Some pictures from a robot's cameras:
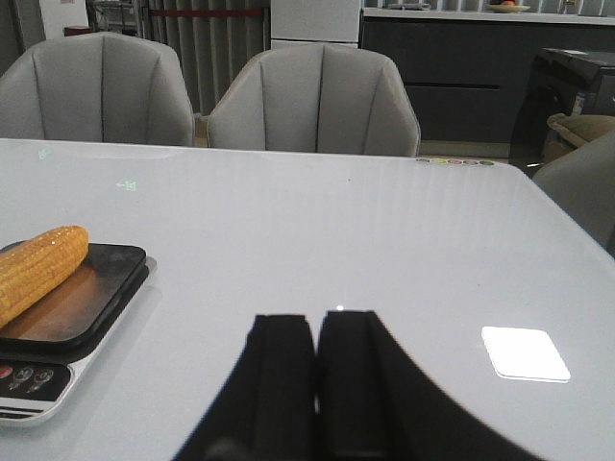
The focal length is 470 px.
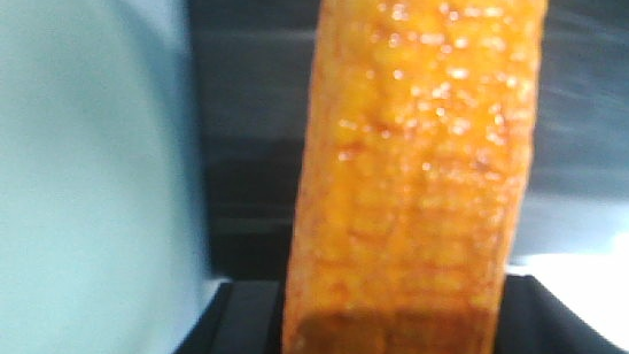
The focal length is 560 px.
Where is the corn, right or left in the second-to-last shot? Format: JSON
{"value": "left"}
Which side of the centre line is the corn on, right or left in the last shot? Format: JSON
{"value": "right"}
